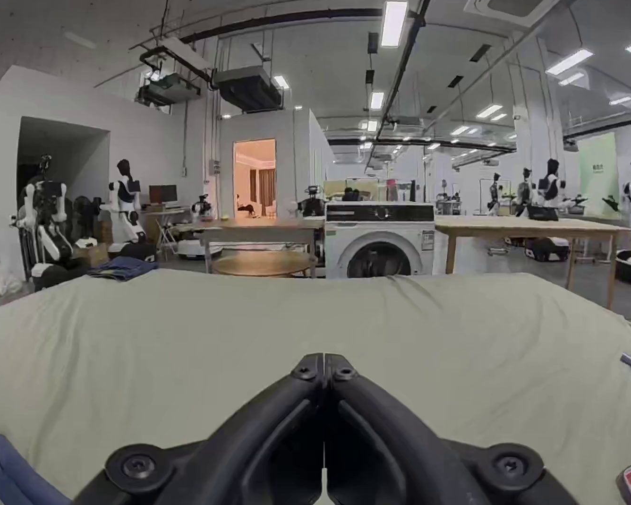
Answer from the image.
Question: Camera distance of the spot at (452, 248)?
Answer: 134.9 cm.

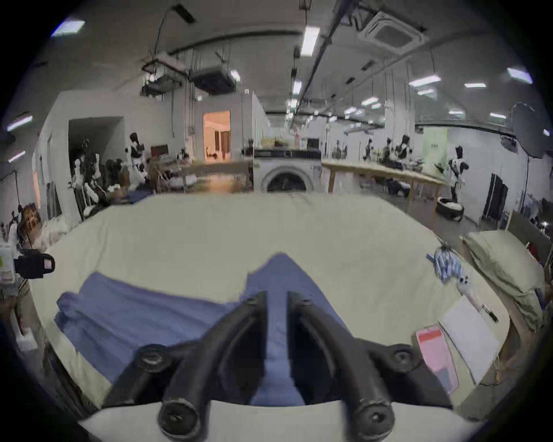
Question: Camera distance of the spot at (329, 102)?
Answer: 657.4 cm.

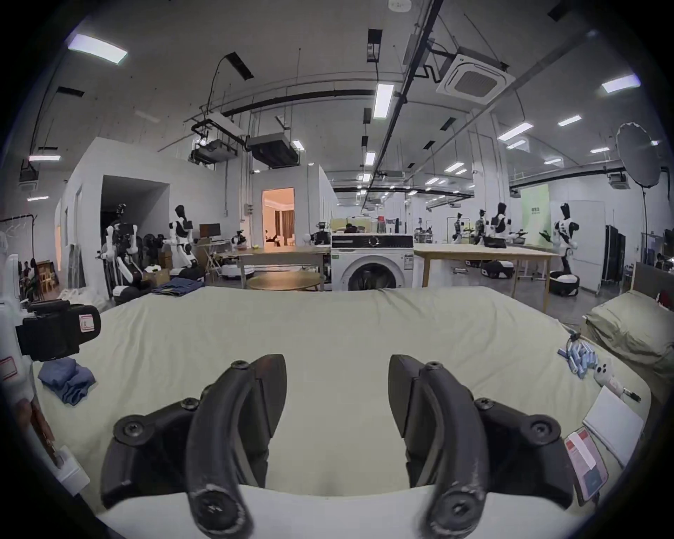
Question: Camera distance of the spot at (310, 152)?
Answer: 808.8 cm.

